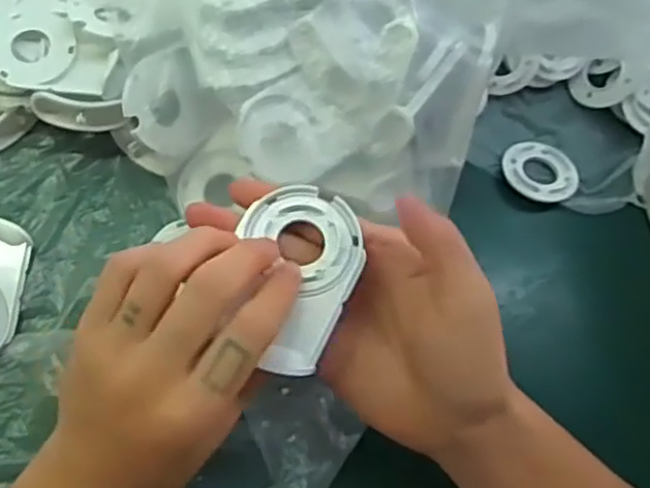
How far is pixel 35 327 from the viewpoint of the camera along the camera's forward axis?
0.381m

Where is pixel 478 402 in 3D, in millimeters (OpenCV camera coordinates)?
(61, 66, 315)

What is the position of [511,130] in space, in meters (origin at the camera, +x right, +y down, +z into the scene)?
(0.114, -0.074, 0.484)

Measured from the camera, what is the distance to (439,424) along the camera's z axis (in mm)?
324

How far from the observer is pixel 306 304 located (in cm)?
31.2

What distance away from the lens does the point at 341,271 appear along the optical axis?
0.318m

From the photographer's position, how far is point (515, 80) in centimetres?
48.1

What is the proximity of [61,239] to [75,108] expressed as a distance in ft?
0.260

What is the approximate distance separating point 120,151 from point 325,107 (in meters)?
0.135

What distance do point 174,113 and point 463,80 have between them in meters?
0.161

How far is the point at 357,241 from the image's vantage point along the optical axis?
32.3cm

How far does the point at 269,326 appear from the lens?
0.281 metres

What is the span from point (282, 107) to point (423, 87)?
7.3 cm

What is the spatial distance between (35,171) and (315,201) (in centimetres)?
19.3

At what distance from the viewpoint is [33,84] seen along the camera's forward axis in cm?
38.4

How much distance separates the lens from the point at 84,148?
0.422m

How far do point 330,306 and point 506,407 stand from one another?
0.083 meters

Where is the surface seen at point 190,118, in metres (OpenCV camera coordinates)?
(-0.080, -0.074, 0.405)
